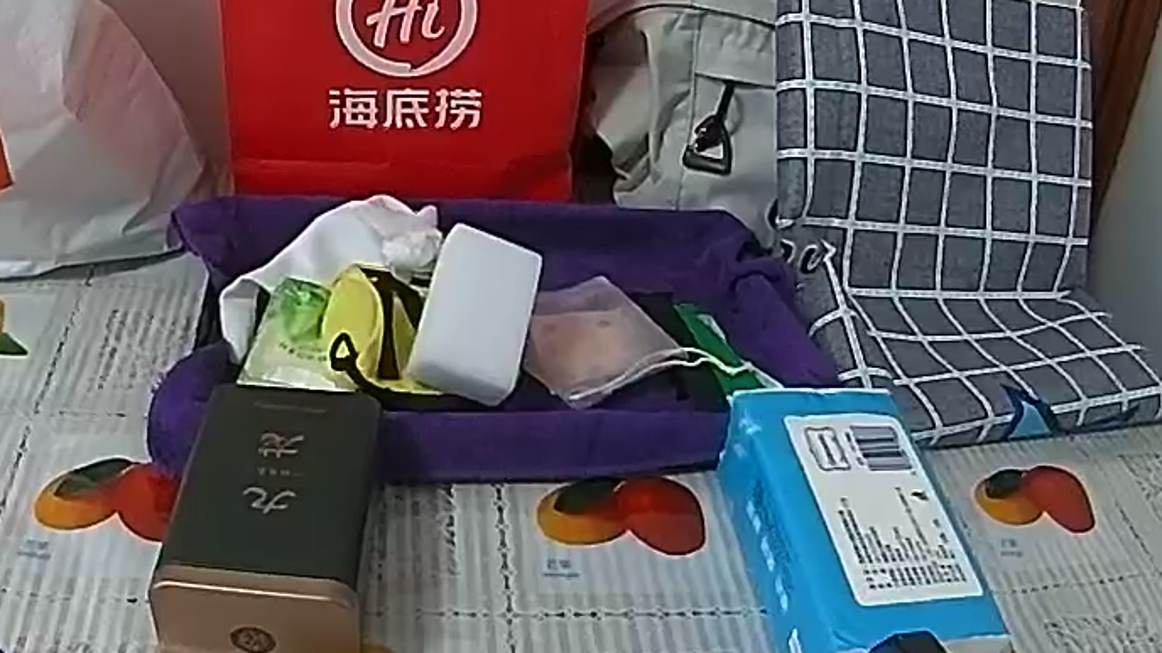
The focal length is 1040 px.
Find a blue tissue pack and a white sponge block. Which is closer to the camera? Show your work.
Blue tissue pack: pixel (858, 544), depth: about 41.0 cm
White sponge block: pixel (473, 306), depth: about 52.0 cm
Depths: 41.0 < 52.0
Closer to the camera: blue tissue pack
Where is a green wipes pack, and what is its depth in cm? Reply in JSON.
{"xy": [294, 333], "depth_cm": 53.8}
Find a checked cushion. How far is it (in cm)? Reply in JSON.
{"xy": [944, 174], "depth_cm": 62.3}
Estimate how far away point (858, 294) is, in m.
0.622
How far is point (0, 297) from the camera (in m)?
0.611
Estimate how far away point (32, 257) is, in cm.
61.0
